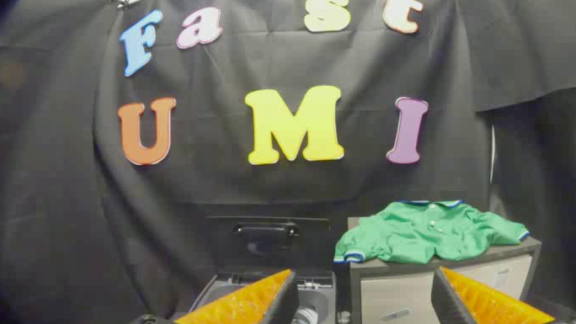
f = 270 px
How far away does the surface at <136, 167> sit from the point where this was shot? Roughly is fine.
From the lens, the surface at <136, 167> is about 44 inches away.

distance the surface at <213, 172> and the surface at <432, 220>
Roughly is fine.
Going straight from the surface at <213, 172> to the surface at <432, 220> covers 33 inches.

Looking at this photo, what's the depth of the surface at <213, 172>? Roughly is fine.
From the lens, the surface at <213, 172> is about 43 inches away.

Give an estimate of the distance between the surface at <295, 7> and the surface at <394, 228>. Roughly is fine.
The distance separating the surface at <295, 7> and the surface at <394, 228> is roughly 42 inches.

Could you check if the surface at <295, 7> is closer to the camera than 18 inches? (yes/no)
No

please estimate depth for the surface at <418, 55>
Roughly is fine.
The estimated depth of the surface at <418, 55> from the camera is 38 inches.

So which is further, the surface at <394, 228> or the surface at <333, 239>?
Checking the surface at <394, 228> against the surface at <333, 239>, the farther from the camera turns out to be the surface at <333, 239>.

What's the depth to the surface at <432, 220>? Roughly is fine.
The distance between the lens and the surface at <432, 220> is 21 inches.

